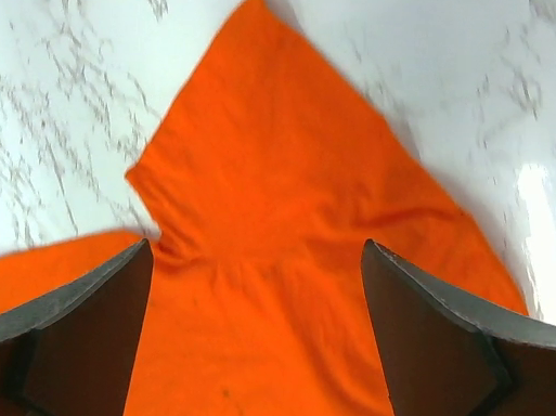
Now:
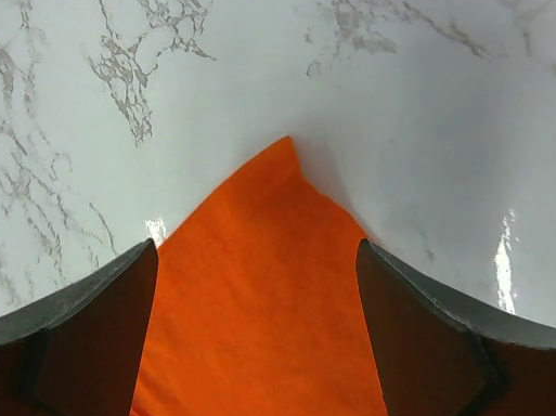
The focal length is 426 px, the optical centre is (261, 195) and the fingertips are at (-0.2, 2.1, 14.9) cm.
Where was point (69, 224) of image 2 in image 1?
[114, 94]
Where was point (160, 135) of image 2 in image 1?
[173, 10]
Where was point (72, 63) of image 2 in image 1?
out of view
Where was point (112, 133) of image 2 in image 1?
[140, 16]
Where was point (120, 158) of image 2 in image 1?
[147, 34]
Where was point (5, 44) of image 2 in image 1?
out of view
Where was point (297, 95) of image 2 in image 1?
out of view
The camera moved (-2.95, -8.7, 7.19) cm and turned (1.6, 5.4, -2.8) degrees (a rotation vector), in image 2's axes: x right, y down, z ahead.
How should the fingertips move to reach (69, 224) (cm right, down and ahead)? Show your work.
In image 1: (114, 94)
Lens distortion: small
With the camera's turn undone = (114, 94) rotated by (-1.6, -5.4, 2.8) degrees = (74, 95)
Parallax in y = 95 − 224 = -129 px
Pixels from centre = 95 − 195 = -100 px
Depth = (focal length × move down − pixels from centre × move ahead) / parallax = (426 × (-8.7) − (-100) × 7.19) / (-129) = (-3706.2 − (-719)) / (-129) = -2987.2 / (-129) = 23.2 cm
Right of the camera = (x − centre x) × depth / focal length = (69 − 261) × 23.2 / 426 = -10.5 cm
Down from the camera = (y − centre y) × depth / focal length = (224 − 195) × 23.2 / 426 = 1.6 cm
From the fingertips = (right, down, depth) − fingertips = (-10.5, 1.6, 23.2) − (-0.2, 2.1, 14.9) = (-10.3, -0.5, 8.3) cm
Between the fingers? no
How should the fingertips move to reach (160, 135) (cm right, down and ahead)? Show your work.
In image 1: (173, 10)
Lens distortion: small
With the camera's turn undone = (173, 10) rotated by (-1.6, -5.4, 2.8) degrees = (141, 15)
Parallax in y = 15 − 135 = -120 px
Pixels from centre = 15 − 195 = -180 px
Depth = (focal length × move down − pixels from centre × move ahead) / parallax = (426 × (-8.7) − (-180) × 7.19) / (-120) = (-3706.2 − (-1294.2)) / (-120) = -2412 / (-120) = 20.1 cm
Right of the camera = (x − centre x) × depth / focal length = (160 − 261) × 20.1 / 426 = -4.8 cm
Down from the camera = (y − centre y) × depth / focal length = (135 − 195) × 20.1 / 426 = -2.8 cm
From the fingertips = (right, down, depth) − fingertips = (-4.8, -2.8, 20.1) − (-0.2, 2.1, 14.9) = (-4.6, -4.9, 5.2) cm
Between the fingers? no
